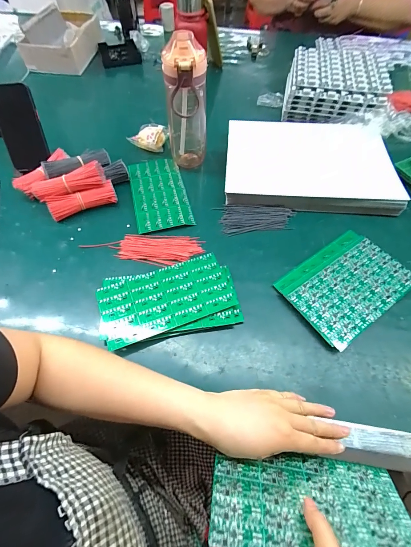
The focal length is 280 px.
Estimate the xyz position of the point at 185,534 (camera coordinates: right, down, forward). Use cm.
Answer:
(-3.1, 39.8, 42.1)

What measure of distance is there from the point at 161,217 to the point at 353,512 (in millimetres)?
473

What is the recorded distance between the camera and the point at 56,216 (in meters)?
0.502

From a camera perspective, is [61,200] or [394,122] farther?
[394,122]

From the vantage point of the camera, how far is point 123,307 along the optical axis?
404mm

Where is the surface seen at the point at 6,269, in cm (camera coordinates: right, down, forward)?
(-33.3, -0.6, 46.2)

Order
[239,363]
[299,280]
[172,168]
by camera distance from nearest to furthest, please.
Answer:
[239,363]
[299,280]
[172,168]

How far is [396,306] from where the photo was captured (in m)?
0.419

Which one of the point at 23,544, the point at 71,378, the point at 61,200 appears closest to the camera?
the point at 23,544

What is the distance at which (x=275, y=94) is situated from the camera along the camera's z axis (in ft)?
2.397

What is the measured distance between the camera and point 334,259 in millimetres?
451

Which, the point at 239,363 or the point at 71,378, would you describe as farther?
the point at 239,363

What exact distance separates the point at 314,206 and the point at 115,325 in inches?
16.01

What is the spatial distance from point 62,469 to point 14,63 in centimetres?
105.9

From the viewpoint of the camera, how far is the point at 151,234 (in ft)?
1.621

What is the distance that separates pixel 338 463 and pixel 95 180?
0.553 metres

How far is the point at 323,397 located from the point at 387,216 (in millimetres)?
364

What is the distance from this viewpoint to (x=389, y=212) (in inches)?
20.00

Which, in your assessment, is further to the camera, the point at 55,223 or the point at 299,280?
the point at 55,223

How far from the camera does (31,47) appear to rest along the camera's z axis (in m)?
0.750

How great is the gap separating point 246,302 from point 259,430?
0.603 feet

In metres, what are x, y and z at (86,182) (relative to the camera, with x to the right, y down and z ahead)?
(-0.215, -0.165, 0.500)

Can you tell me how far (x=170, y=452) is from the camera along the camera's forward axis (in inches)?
16.84
